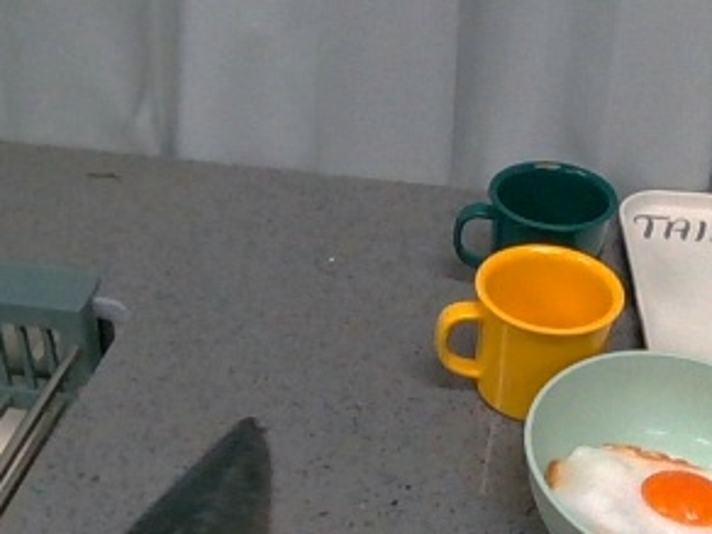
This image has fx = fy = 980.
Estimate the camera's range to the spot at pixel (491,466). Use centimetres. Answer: 48.1
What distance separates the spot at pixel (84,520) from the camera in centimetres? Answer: 45.2
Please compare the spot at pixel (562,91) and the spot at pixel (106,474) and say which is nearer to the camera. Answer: spot at pixel (106,474)
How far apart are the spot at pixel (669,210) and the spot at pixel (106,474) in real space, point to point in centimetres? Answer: 42.7
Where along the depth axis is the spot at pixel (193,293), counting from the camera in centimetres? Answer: 60.7
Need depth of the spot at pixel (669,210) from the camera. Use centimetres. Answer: 68.6
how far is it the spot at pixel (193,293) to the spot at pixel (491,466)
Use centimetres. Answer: 22.4
